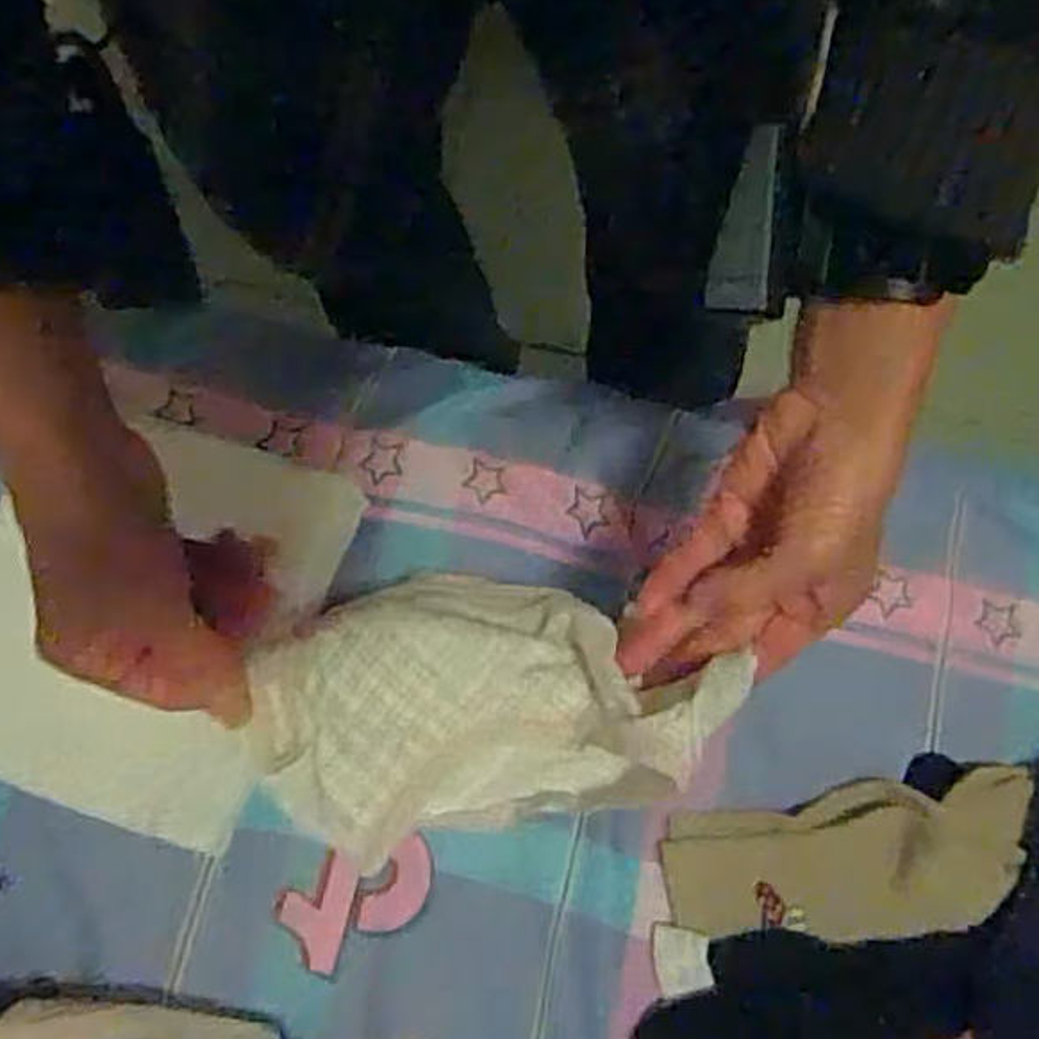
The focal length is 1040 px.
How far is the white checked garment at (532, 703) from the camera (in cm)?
43.1
